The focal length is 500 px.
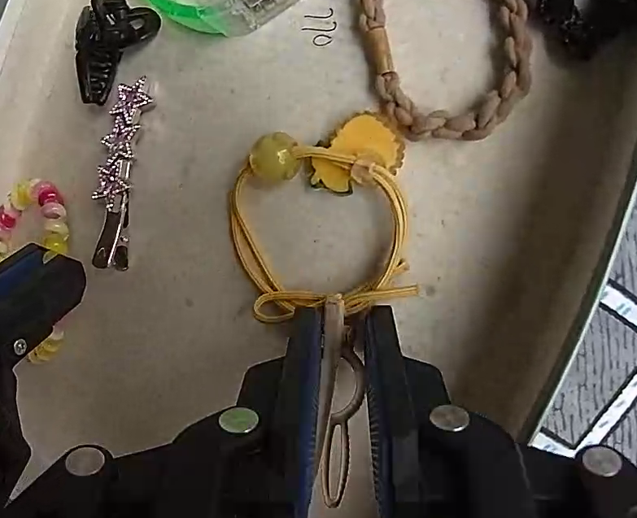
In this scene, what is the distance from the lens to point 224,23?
0.134 metres

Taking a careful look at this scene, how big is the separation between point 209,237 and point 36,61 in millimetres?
115

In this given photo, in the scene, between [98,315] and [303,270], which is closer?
[303,270]

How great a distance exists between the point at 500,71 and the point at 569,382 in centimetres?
8.5

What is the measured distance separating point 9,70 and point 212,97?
0.320 feet

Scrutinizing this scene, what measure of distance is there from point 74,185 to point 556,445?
0.597ft

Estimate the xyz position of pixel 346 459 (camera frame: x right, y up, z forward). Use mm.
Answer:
(8, -59, 139)

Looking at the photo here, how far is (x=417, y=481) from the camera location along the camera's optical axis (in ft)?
0.229

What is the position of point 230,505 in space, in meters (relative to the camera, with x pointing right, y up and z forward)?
(-0.013, -0.037, 0.068)

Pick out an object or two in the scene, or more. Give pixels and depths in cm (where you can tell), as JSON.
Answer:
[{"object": "thin beige hairpin", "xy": [333, 424], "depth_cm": 13.9}, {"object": "yellow elastic hair tie", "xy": [318, 212]}, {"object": "shallow cardboard tray", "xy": [635, 97], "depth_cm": 9.0}]

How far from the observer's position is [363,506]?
14.1cm

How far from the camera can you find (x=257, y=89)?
14.0cm

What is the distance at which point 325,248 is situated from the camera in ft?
0.448

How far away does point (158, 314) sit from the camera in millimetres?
159

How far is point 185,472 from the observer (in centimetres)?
6.9

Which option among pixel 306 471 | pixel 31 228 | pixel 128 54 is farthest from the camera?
pixel 31 228

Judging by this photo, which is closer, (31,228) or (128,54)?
(128,54)

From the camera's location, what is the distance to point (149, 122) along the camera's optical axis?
154 millimetres
